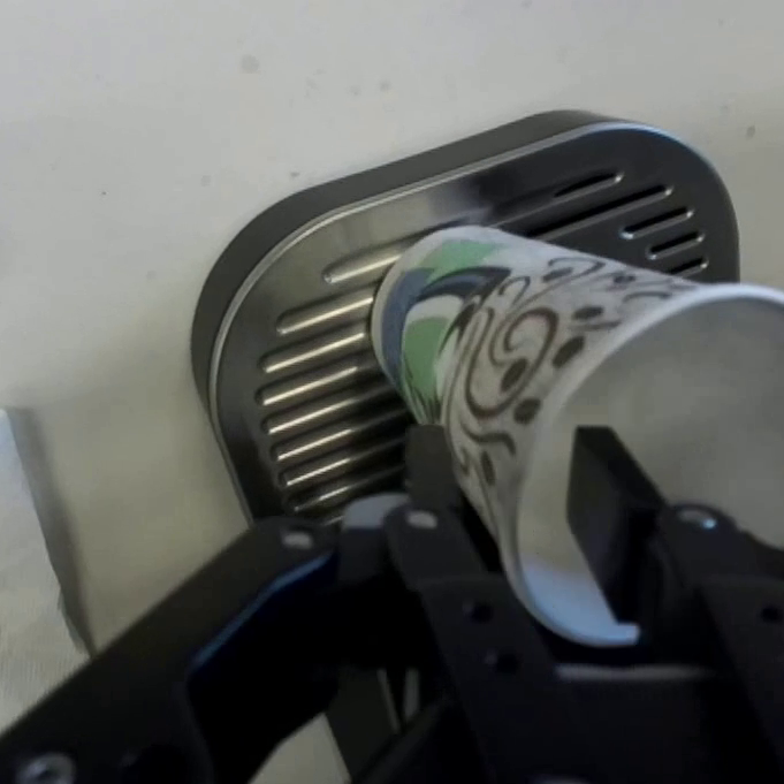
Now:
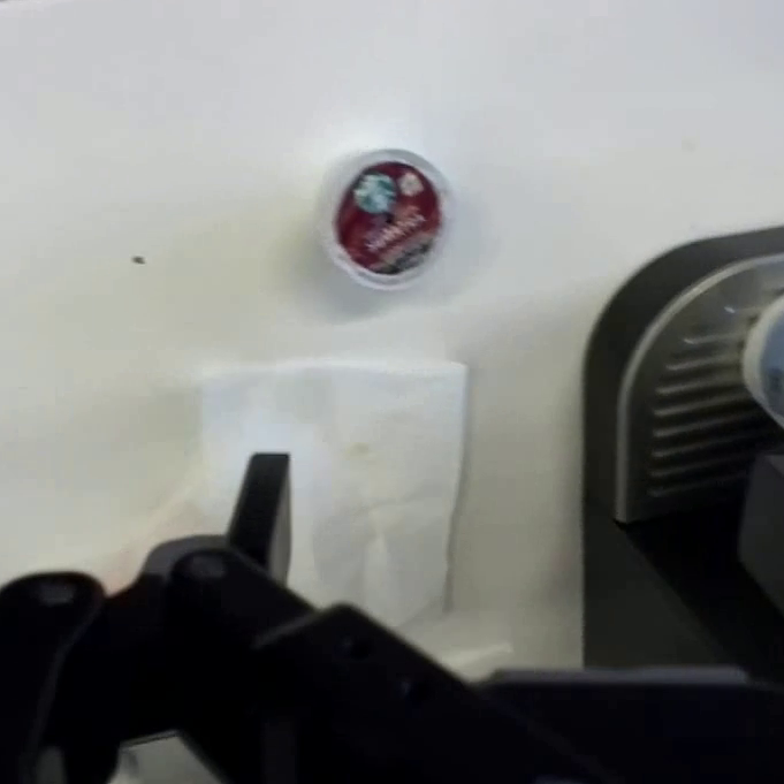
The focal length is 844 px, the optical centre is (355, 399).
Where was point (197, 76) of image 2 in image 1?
out of view
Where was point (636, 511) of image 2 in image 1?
hidden
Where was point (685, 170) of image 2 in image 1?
[254, 99]
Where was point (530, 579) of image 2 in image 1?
hidden
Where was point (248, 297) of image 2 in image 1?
out of view
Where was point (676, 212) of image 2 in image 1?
[260, 158]
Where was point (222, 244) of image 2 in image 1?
out of view
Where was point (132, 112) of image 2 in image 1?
out of view
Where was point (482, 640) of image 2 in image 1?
hidden
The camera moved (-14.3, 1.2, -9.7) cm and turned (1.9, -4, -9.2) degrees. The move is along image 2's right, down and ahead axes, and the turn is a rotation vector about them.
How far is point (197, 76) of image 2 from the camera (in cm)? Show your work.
Same point in image 1: out of view, so can't triangulate
Depth ~ 31.3 cm
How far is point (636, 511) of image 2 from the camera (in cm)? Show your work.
Same point in image 1: hidden, so can't triangulate
Depth ~ 39.7 cm
